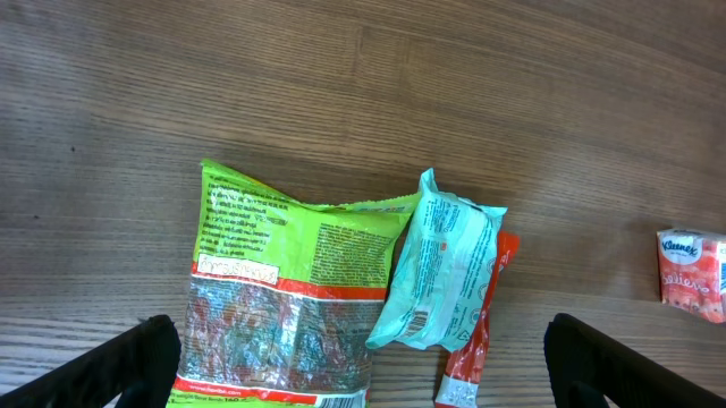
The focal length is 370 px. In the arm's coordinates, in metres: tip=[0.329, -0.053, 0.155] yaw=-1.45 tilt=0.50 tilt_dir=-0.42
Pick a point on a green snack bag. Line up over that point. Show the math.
Green snack bag: at (290, 264)
Where the gripper would land: (303, 251)
Error right in the image ≈ -0.007 m
Error up in the image ≈ -0.008 m
Image right, in the arm's axes = (cos(yaw), sin(yaw)) = (cos(-1.45), sin(-1.45)) = (0.121, -0.993)
Image up, in the arm's axes = (-sin(yaw), cos(yaw)) = (0.993, 0.121)
Move = error right × image right + error up × image up = -0.007 × (0.121, -0.993) + (-0.008) × (0.993, 0.121) = (-0.009, 0.006) m
New position = tip + move = (0.329, -0.053) + (-0.009, 0.006) = (0.320, -0.047) m
Length of the move = √((-0.009)² + 0.006²) = 0.011 m
Lined up already (within 0.02 m)? 0.011 < 0.02, so yes
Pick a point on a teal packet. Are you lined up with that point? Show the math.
Teal packet: at (429, 316)
Where the gripper would land: (303, 251)
Error right in the image ≈ 0.084 m
Error up in the image ≈ -0.046 m
Image right, in the arm's axes = (cos(yaw), sin(yaw)) = (cos(-1.45), sin(-1.45)) = (0.121, -0.993)
Image up, in the arm's axes = (-sin(yaw), cos(yaw)) = (0.993, 0.121)
Move = error right × image right + error up × image up = 0.084 × (0.121, -0.993) + (-0.046) × (0.993, 0.121) = (-0.036, -0.089) m
New position = tip + move = (0.329, -0.053) + (-0.036, -0.089) = (0.293, -0.142) m
Length of the move = √((-0.036)² + (-0.089)²) = 0.096 m
Lined up (within 0.02 m)? 0.096 ≥ 0.02, so no
